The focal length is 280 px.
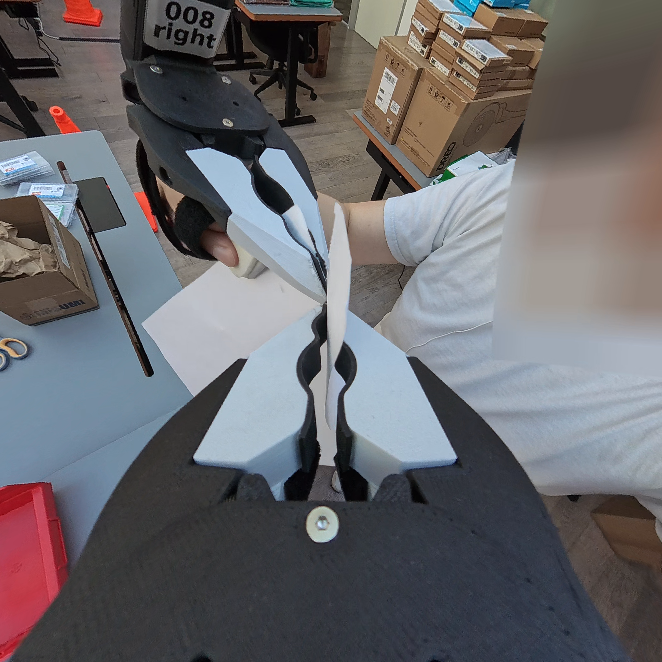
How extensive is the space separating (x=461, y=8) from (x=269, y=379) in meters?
1.908

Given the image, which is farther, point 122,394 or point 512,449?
point 122,394

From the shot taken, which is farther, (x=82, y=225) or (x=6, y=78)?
(x=6, y=78)

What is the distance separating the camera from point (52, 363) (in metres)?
0.699

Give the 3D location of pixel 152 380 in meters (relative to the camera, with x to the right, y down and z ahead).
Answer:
(-0.467, 0.129, 0.725)

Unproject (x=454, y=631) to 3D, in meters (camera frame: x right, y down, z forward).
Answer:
(0.017, 0.042, 0.039)

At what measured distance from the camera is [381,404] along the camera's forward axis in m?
0.079

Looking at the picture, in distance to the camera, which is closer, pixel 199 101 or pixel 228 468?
pixel 228 468

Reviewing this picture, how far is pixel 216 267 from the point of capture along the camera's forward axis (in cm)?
21.0

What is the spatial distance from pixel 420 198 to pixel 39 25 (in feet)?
14.316

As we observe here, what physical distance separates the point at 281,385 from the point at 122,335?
877 mm

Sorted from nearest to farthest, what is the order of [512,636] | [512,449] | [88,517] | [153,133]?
[512,636] < [153,133] < [512,449] < [88,517]

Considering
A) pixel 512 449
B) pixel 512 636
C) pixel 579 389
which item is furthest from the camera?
pixel 512 449

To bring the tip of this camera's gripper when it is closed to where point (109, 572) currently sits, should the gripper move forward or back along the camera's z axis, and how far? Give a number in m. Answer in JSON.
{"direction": "back", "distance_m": 0.105}

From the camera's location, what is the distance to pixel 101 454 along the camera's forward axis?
55.0 centimetres

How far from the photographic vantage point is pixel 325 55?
3.025 meters

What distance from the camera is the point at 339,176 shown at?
2.457 metres

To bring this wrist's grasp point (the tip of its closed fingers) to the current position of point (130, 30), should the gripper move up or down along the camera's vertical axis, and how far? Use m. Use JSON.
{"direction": "up", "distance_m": 0.140}

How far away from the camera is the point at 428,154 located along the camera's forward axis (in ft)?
4.565

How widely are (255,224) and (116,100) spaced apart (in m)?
3.406

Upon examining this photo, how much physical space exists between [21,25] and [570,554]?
5810mm

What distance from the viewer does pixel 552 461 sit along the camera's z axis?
0.307 meters

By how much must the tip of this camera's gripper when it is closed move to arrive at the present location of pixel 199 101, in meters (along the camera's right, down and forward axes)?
(-0.072, -0.112, 0.000)

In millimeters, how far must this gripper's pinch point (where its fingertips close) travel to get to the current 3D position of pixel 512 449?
319

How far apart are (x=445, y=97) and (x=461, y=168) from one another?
310mm

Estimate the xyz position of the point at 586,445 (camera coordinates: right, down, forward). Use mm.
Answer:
(254, 114, 276)

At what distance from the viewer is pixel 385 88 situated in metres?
1.398
